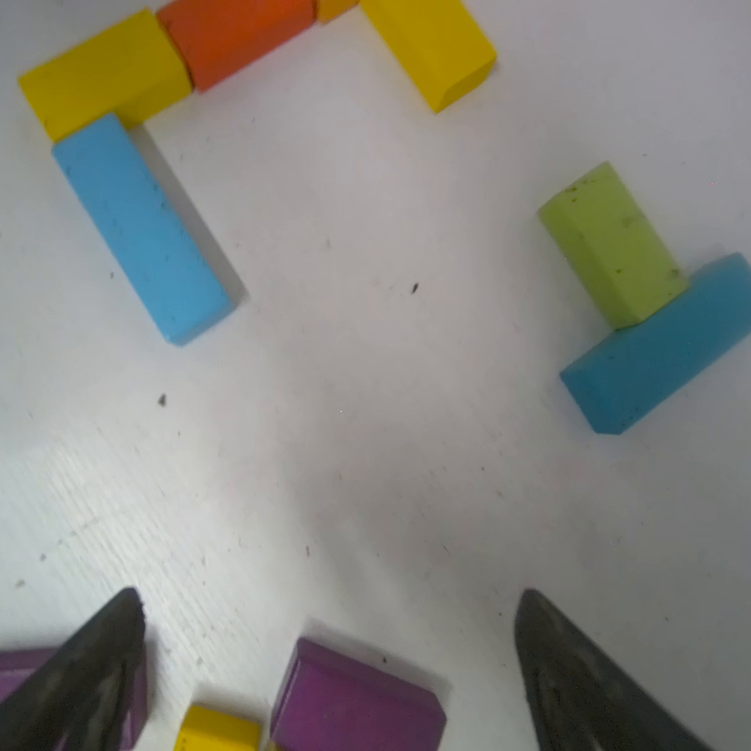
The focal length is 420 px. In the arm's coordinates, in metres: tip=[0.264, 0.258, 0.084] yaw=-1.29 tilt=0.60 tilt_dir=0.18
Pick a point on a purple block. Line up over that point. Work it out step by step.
Purple block: at (356, 695)
Spot straight below the gripper: (307, 534)
Error right in the picture ≈ 0.018 m
Error up in the picture ≈ -0.050 m
Picture right, in the arm's axes = (cos(yaw), sin(yaw)) = (cos(-1.29), sin(-1.29)) = (0.277, -0.961)
Picture up, in the arm's axes = (-sin(yaw), cos(yaw)) = (0.961, 0.277)
Move = error right * picture right + error up * picture up = 0.018 * (0.277, -0.961) + (-0.050) * (0.961, 0.277) = (-0.043, -0.031) m
Goal = tip + move = (0.264, 0.258) + (-0.043, -0.031) = (0.221, 0.227) m
Length of the move = sqrt((-0.043)^2 + (-0.031)^2) = 0.053 m
Lined up before moving (within 0.02 m)? 0.053 >= 0.02, so no
